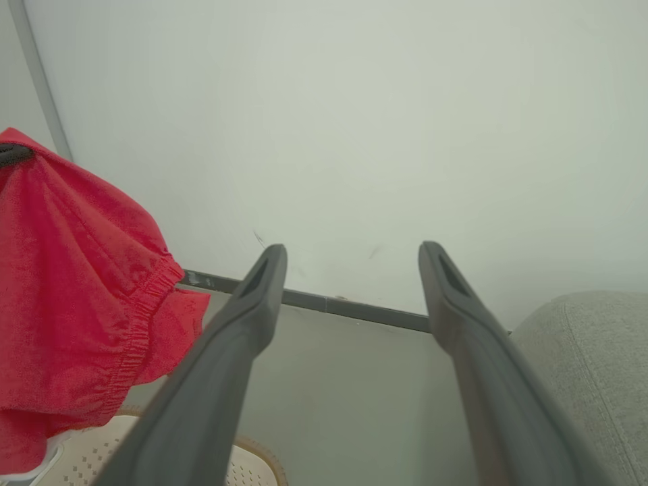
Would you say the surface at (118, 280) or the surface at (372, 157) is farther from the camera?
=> The surface at (372, 157).
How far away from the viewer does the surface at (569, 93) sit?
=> ~48.0cm.
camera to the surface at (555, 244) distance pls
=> ~58.1cm.
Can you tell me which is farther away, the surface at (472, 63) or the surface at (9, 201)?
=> The surface at (472, 63).
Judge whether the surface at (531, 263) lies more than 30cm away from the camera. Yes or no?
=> Yes.
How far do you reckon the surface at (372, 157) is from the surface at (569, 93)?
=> ~30.5cm.
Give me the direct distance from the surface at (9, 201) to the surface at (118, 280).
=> ~7.2cm.
